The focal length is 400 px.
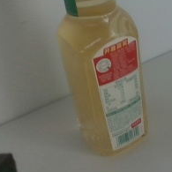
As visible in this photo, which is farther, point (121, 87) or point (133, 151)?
point (133, 151)

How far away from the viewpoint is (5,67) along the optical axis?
0.425 metres

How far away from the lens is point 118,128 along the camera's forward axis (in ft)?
1.207

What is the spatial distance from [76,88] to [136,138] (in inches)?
3.36

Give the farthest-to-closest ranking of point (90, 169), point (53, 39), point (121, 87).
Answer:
1. point (53, 39)
2. point (90, 169)
3. point (121, 87)

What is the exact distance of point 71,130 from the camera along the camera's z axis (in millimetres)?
432

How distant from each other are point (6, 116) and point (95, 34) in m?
0.190

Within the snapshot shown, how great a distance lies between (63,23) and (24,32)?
9.7cm

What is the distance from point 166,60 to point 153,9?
7.2 cm

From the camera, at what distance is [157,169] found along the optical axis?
1.197 ft

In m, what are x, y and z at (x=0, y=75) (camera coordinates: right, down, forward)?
(-0.088, -0.011, 0.427)

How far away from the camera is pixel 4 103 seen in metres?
0.448

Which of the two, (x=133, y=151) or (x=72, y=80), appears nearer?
(x=72, y=80)

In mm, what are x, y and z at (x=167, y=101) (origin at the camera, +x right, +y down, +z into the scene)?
(91, 17, 439)

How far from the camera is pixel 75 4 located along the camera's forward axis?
0.305 m

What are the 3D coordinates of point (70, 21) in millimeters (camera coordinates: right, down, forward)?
(-12, -51, 317)

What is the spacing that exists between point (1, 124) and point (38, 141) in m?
0.059

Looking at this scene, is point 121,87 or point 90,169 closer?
point 121,87

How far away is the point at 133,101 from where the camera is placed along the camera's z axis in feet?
1.176

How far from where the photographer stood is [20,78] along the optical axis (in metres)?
0.440

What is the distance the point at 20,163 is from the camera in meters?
0.406

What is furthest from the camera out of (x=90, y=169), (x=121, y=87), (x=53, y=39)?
(x=53, y=39)

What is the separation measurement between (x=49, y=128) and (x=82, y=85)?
4.72 inches
